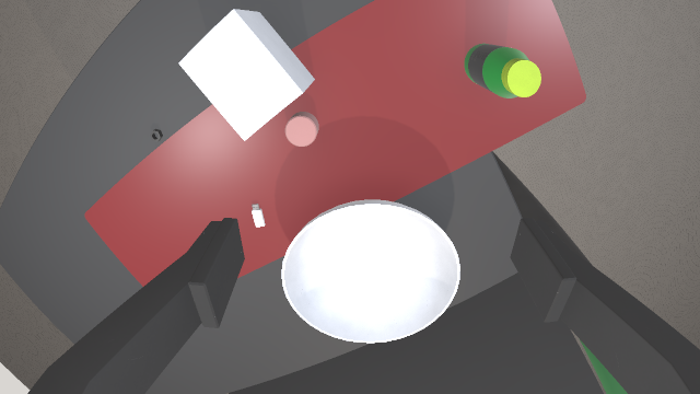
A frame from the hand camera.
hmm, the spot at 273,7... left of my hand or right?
left
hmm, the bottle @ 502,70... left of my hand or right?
right
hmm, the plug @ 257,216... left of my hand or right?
left
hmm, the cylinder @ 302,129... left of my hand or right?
left
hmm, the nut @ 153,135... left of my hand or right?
left
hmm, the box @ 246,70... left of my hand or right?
left
